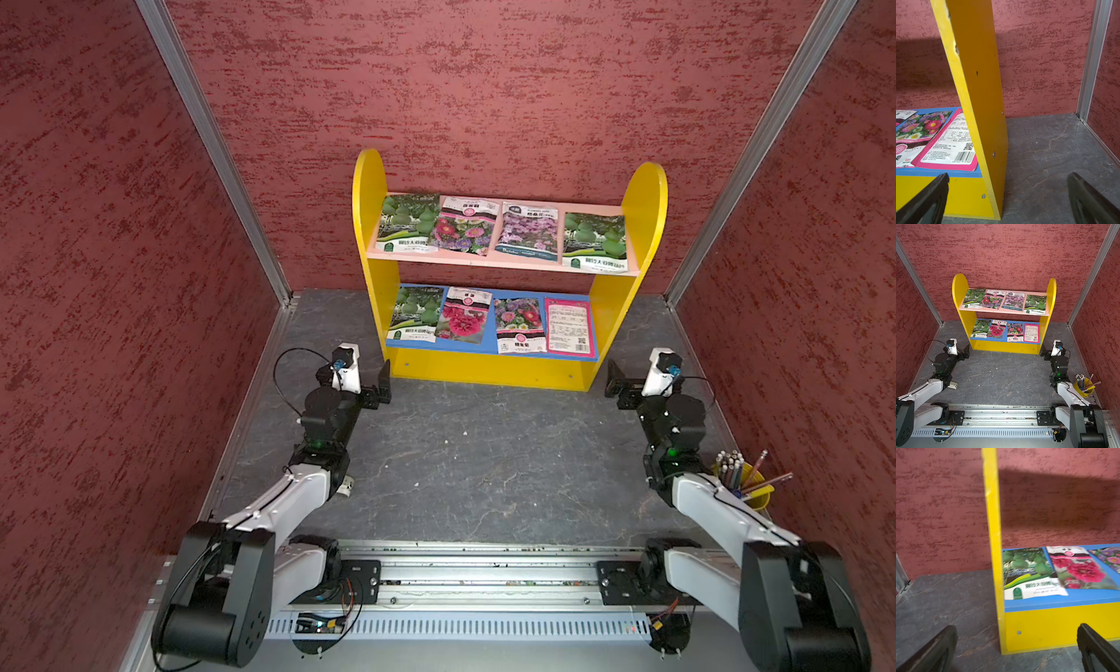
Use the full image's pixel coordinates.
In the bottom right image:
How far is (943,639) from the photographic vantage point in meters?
0.083

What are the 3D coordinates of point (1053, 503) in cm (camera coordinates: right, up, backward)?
(17.1, 19.8, -45.9)

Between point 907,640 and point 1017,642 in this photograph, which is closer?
point 1017,642

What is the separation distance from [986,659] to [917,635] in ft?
0.609

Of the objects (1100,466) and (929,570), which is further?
(929,570)

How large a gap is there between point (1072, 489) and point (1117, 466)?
0.174 meters

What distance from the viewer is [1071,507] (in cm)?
47.5

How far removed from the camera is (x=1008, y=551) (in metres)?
0.353

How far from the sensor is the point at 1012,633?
0.302 meters

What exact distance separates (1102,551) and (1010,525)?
0.313 m

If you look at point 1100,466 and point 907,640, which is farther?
point 1100,466

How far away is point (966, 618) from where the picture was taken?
35.6 cm

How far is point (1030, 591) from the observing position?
0.741ft

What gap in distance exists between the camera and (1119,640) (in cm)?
28.3

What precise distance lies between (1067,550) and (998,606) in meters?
0.252

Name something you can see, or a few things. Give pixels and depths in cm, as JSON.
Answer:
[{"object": "seed bags", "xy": [1025, 571], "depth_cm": 27.2}, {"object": "blue board", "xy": [1090, 598], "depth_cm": 21.0}, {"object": "back wall", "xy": [1052, 496], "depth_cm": 44.6}, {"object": "shelf", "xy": [1052, 630], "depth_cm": 30.5}]

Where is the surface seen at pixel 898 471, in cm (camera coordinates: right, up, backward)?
(-30.1, 23.1, -37.0)

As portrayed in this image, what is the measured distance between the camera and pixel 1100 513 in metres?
0.503
